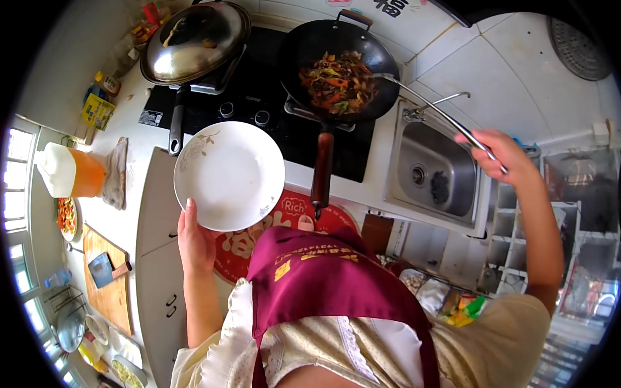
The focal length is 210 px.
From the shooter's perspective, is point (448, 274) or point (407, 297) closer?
point (407, 297)

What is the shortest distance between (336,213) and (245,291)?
1.158 metres

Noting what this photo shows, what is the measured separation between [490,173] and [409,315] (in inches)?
9.72

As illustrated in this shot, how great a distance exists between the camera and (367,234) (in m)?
1.401

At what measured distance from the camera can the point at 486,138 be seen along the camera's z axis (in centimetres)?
23.1

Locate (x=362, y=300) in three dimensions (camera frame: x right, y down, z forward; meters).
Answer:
(0.062, 0.129, 0.221)

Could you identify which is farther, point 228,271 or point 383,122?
point 228,271

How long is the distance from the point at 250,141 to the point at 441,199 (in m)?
0.852

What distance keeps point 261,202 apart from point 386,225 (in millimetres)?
1293

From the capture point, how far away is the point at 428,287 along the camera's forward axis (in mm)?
843

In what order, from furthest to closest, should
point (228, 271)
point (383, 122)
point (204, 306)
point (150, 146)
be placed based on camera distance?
point (228, 271) → point (383, 122) → point (150, 146) → point (204, 306)

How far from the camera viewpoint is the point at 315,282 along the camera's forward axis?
244mm

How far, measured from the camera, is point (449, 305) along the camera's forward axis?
0.646 meters

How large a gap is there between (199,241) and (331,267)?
0.210 metres

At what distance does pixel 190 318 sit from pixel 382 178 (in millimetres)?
618

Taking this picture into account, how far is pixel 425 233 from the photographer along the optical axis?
142.9 centimetres

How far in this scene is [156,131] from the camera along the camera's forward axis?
0.477 metres

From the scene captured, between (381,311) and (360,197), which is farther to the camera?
(360,197)

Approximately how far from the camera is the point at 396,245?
1.439m

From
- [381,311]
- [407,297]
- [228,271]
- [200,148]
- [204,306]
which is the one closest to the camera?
[381,311]

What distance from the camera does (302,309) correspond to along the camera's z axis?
0.225 meters

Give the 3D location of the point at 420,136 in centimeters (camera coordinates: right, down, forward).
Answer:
(57.0, -30.4, 93.9)

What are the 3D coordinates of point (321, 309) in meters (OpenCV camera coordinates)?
(0.012, 0.146, 0.232)
